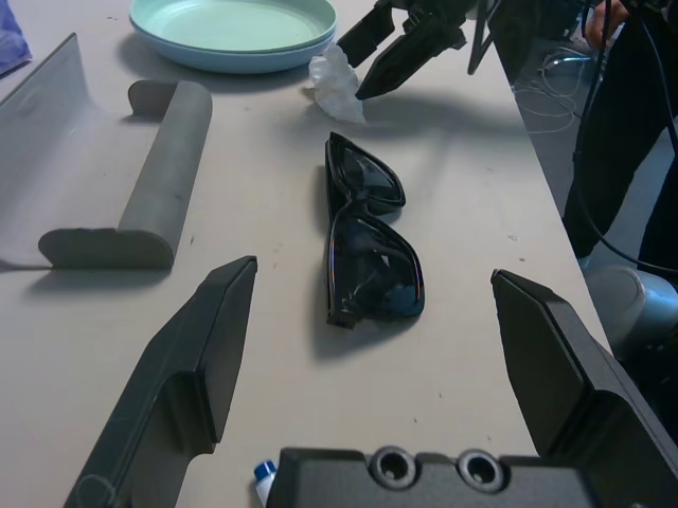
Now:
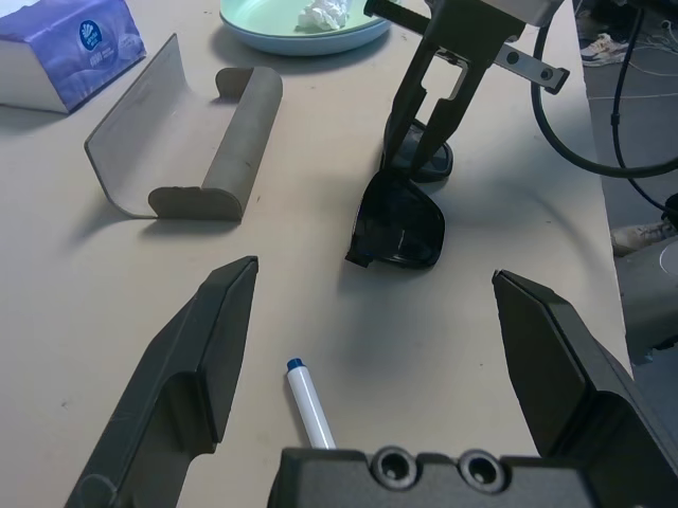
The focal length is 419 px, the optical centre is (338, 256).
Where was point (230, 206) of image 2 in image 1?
[157, 252]
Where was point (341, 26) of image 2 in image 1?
[273, 46]
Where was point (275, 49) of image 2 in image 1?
[200, 63]
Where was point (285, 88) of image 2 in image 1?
[215, 108]
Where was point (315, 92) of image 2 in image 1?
[249, 114]
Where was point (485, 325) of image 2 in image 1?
[481, 386]
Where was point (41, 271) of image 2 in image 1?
out of view
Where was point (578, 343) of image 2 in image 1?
on the gripper
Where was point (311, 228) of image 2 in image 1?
[263, 275]
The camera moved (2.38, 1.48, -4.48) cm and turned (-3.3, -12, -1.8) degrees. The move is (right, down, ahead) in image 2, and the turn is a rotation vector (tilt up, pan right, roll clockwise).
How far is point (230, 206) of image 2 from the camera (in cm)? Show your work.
Match in image 1: (157, 252)
Lens distortion: small
Without the rotation = (157, 252) rotated by (3.3, 12, 1.8) degrees = (254, 225)
Shift in x = 254 - 230 = 24 px
Pixels from centre = 254 - 338 = -84 px
Depth = (focal length * move right - pixels from centre * move ahead) / shift = (419 * 2.38 - (-84) * (-4.48)) / 24 = (997.22 - 376.32) / 24 = 620.9 / 24 = 25.9 cm
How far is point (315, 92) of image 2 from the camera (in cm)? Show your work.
Match in image 1: (249, 114)
Lens distortion: small
Without the rotation = (249, 114) rotated by (3.3, 12, 1.8) degrees = (342, 88)
Shift in x = 342 - 315 = 27 px
Pixels from centre = 342 - 338 = 4 px
Depth = (focal length * move right - pixels from centre * move ahead) / shift = (419 * 2.38 - 4 * (-4.48)) / 27 = (997.22 - (-17.92)) / 27 = 1015.14 / 27 = 37.6 cm
